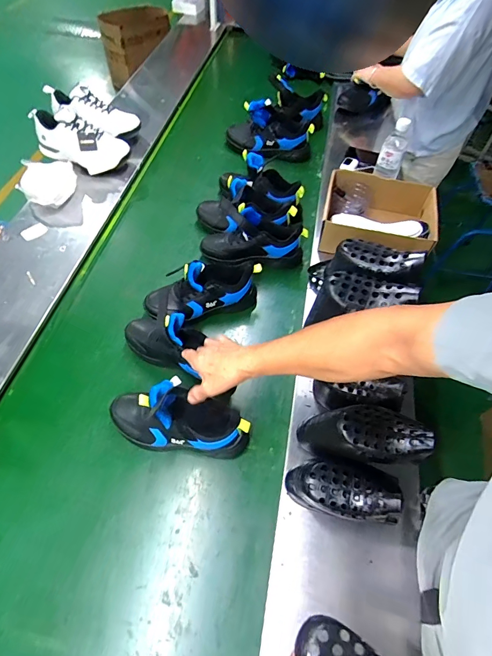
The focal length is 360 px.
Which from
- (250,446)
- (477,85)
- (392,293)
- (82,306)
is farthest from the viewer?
(477,85)

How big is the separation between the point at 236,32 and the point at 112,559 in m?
2.367

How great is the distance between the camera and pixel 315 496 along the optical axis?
1.700 feet

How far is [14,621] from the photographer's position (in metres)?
0.548

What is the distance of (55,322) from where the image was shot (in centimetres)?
85.4

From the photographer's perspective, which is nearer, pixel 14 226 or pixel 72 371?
pixel 72 371

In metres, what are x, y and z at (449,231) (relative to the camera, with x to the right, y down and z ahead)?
(1.004, -0.476, 1.794)

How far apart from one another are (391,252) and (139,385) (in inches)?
22.10

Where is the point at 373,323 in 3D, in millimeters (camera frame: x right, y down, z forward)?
(145, -5, 412)

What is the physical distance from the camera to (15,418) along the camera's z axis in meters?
0.719

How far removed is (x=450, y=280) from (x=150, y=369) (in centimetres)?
148.5

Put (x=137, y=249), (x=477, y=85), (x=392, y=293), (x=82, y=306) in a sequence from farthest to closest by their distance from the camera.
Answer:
(x=477, y=85) > (x=137, y=249) > (x=82, y=306) > (x=392, y=293)

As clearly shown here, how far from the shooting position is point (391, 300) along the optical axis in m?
0.582

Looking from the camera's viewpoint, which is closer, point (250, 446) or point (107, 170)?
point (250, 446)

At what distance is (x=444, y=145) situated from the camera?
1.196m

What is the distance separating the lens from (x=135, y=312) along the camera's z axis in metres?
0.857

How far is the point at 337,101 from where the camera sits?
132.9cm

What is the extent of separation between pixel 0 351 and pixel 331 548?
0.751 metres

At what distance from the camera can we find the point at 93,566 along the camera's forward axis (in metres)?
0.582

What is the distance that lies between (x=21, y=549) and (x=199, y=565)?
294 millimetres

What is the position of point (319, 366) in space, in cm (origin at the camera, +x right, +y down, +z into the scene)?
(9.5, 5.0, 47.0)

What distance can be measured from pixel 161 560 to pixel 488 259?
1.736m

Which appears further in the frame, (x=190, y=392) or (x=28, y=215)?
(x=28, y=215)
